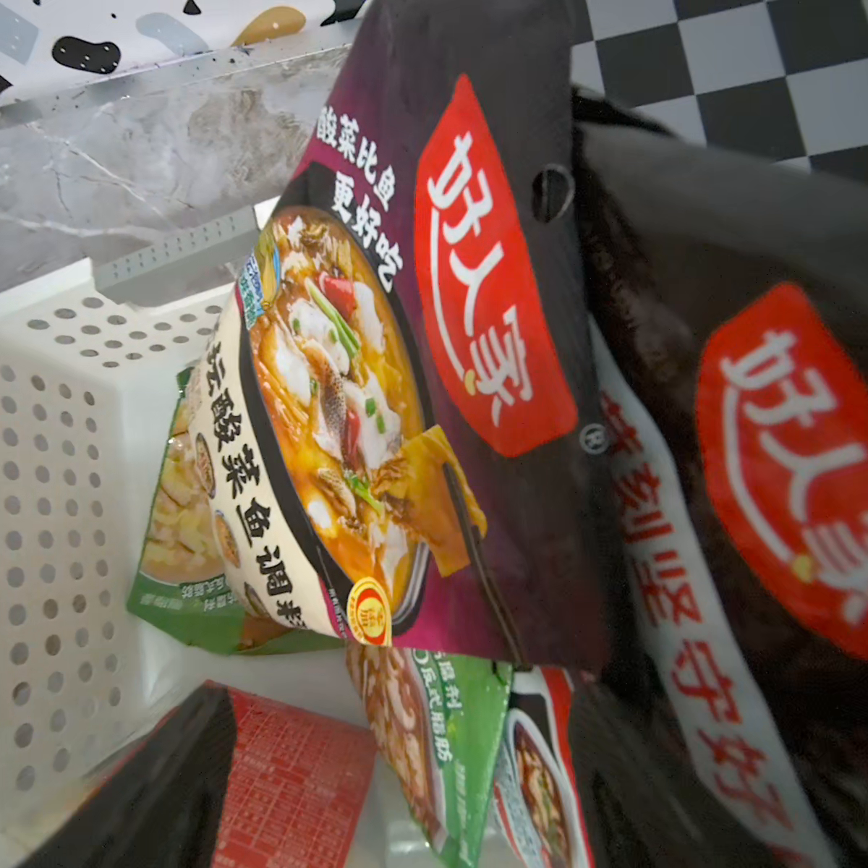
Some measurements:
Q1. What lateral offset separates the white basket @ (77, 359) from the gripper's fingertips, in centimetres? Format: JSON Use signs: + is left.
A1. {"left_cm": 17.7}

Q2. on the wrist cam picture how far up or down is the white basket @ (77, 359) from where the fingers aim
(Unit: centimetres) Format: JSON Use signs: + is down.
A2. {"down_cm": -0.4}

